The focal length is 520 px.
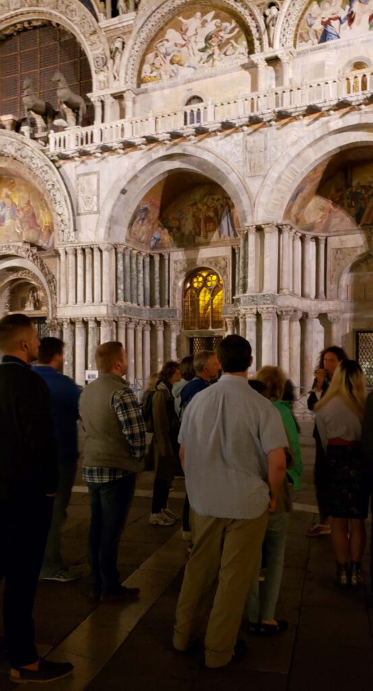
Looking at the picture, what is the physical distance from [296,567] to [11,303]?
67.2 ft

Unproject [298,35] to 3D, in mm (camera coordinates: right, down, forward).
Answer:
(3427, -9485, 16062)

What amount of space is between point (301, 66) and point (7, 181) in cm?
1202

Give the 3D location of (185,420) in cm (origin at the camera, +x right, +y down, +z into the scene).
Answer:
(-1, 45, 316)

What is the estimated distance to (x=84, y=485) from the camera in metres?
7.92

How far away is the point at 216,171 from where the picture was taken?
15828mm

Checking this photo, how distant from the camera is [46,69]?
20891 millimetres

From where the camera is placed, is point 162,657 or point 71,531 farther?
point 71,531

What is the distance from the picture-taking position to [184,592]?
3055 millimetres

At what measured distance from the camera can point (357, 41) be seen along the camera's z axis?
15266 millimetres

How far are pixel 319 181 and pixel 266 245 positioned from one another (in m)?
2.91

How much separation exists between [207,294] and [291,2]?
935 centimetres

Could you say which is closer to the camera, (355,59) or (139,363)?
(355,59)

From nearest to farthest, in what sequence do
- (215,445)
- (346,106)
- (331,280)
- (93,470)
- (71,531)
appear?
(215,445)
(93,470)
(71,531)
(346,106)
(331,280)

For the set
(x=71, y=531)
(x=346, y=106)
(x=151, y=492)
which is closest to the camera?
(x=71, y=531)

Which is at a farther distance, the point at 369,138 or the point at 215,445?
the point at 369,138

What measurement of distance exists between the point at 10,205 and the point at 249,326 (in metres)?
12.0

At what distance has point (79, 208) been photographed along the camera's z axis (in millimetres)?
17656

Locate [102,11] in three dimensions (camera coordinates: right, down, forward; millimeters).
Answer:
(-2984, -11806, 18578)

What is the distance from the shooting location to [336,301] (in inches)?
650

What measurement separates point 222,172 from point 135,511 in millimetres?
11808

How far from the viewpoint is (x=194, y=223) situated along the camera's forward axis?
18.9 m

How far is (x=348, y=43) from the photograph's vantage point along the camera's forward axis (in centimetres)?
1538
